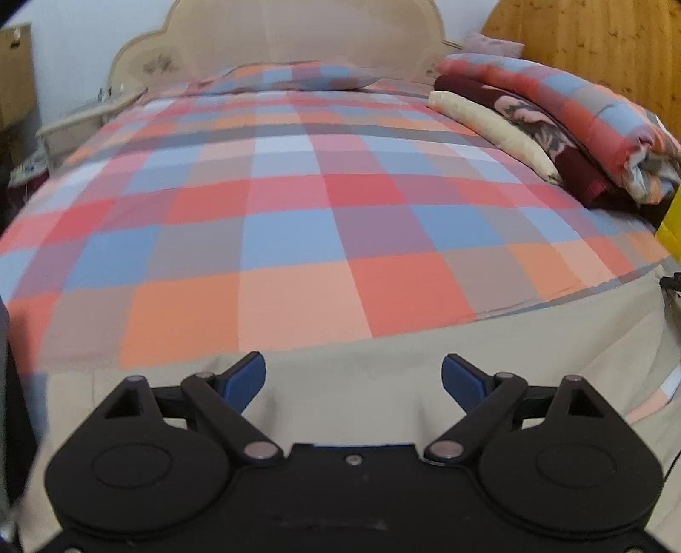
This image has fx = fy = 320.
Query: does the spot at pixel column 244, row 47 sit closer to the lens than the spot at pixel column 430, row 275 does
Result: Nope.
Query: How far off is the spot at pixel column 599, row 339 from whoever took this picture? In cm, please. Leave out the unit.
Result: 27.3
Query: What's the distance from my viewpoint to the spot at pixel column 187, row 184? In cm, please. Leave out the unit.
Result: 41.3
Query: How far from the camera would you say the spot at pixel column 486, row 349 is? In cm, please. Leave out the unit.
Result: 25.7
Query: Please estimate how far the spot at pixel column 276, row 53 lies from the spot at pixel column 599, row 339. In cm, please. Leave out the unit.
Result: 154.8
